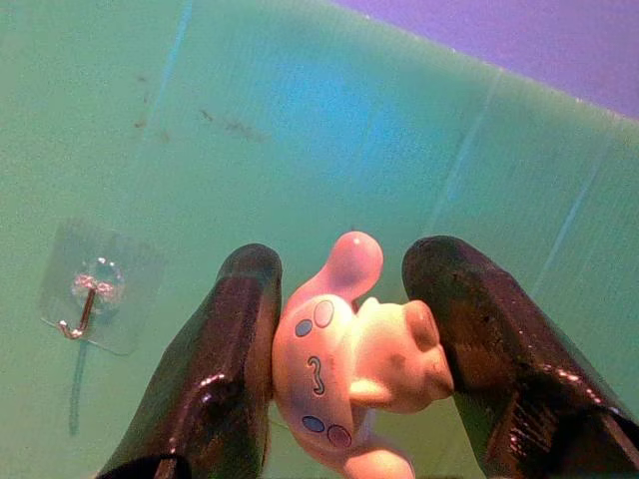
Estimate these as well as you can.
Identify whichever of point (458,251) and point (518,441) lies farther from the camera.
Point (458,251)

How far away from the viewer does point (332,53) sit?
Approx. 13.1 cm

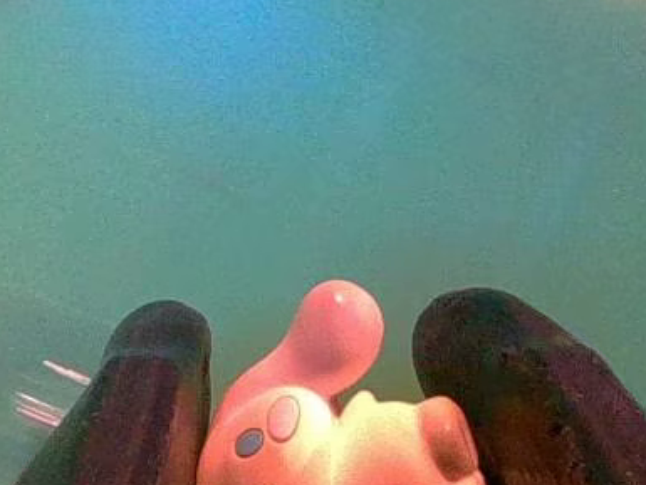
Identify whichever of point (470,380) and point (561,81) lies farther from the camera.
Point (561,81)

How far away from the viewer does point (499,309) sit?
Approx. 8.5 cm

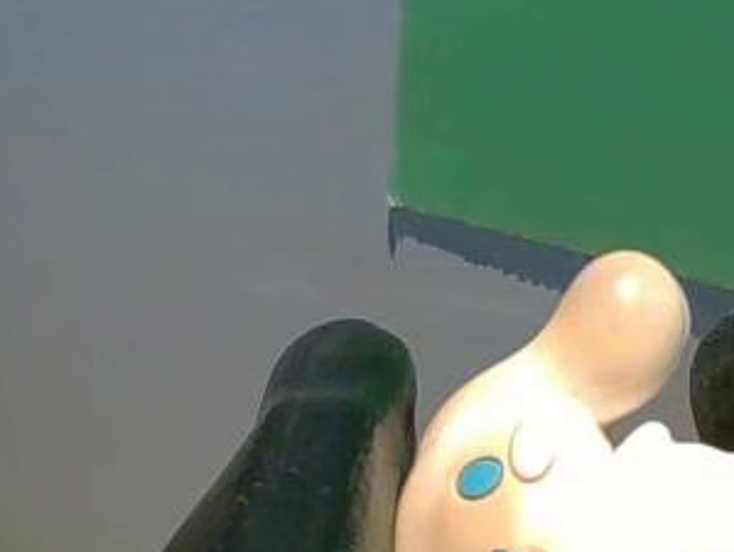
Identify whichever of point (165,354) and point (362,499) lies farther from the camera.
Point (165,354)

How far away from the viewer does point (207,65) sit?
Approx. 37.4 cm

